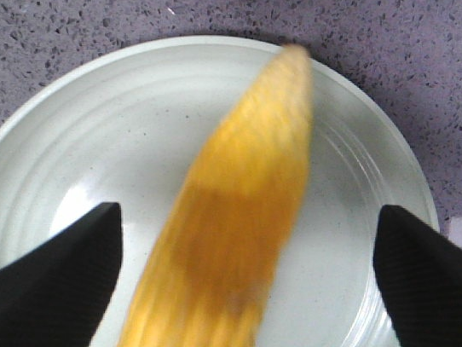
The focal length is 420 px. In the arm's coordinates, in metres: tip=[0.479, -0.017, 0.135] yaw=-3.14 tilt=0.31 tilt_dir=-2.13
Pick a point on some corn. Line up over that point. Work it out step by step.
Corn: pixel (203, 289)
Spot straight below the gripper: (243, 210)
Offset right in the image ≈ -0.014 m
Offset up in the image ≈ -0.025 m
Image right, in the arm's axes = (cos(yaw), sin(yaw)) = (cos(-3.14), sin(-3.14)) = (-1.000, -0.002)
Image up, in the arm's axes = (-sin(yaw), cos(yaw)) = (0.002, -1.000)
Move = offset right * image right + offset up * image up = -0.014 * (-1.000, -0.002) + (-0.025) * (0.002, -1.000) = (0.014, 0.025) m
Target = tip + move = (0.479, -0.017) + (0.014, 0.025) = (0.493, 0.008) m
Distance to move = sqrt(0.014^2 + 0.025^2) = 0.029 m
Lined up to begin with (within 0.02 m)? 0.029 >= 0.02, so no
